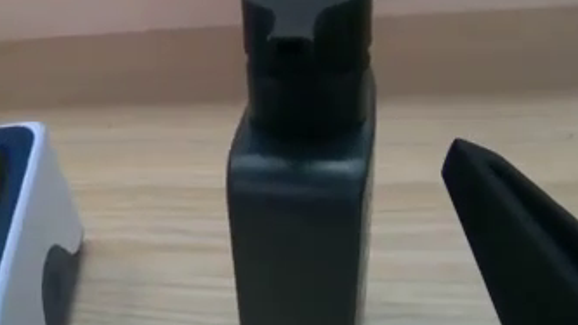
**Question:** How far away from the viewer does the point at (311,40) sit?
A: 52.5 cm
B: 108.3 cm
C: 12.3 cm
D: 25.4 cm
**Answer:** C

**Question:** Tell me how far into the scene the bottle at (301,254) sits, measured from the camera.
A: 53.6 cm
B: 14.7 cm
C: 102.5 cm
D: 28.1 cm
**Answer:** B

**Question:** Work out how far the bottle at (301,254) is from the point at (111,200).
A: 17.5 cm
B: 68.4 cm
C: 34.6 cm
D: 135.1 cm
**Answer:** A

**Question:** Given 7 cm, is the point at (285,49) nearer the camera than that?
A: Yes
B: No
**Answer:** B

